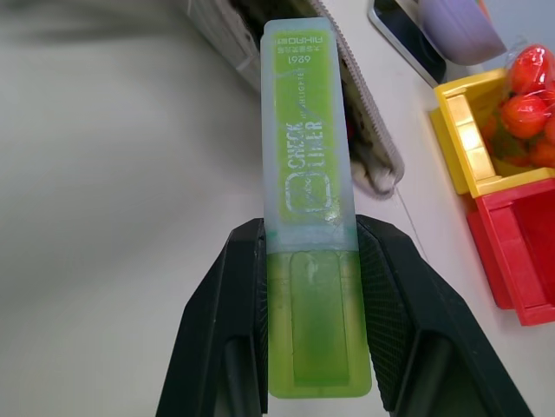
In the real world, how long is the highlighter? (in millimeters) 106
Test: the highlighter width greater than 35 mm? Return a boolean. false
